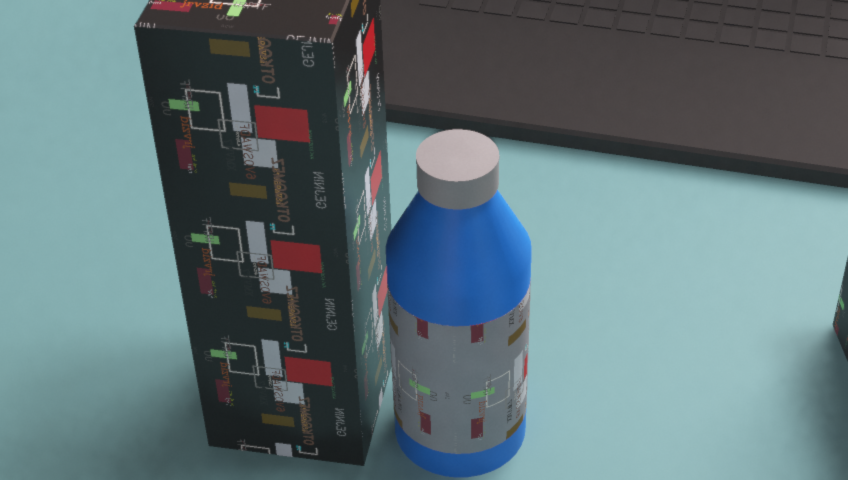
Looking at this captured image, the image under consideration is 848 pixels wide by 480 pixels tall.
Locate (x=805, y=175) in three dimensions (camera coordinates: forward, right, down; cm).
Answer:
(74.9, 19.0, -3.2)

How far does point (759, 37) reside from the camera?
82.8cm

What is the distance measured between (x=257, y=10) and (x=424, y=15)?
14.35 inches

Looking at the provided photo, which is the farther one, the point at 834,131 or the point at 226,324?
the point at 834,131

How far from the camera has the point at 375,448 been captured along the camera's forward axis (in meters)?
0.630

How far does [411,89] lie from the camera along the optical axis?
0.801 metres

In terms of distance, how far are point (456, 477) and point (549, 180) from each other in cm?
19.8

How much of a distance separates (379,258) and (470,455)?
0.088 m

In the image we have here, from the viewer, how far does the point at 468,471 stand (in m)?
0.615

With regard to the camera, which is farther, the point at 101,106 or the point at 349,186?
the point at 101,106

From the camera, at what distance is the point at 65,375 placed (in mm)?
666

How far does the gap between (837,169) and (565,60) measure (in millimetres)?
160

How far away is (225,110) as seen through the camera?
0.510 m

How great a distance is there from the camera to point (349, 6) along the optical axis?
503 millimetres

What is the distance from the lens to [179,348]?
0.677 m

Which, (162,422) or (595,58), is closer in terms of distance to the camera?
(162,422)

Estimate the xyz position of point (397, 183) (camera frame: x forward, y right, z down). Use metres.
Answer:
(0.761, -0.013, -0.029)
